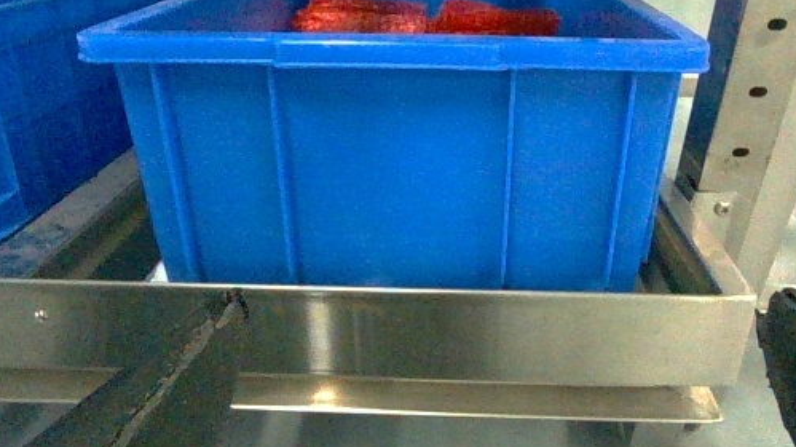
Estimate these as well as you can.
How long is a straight line from the fingertips to the blue bin seen at <428, 162>?
Answer:
28 centimeters
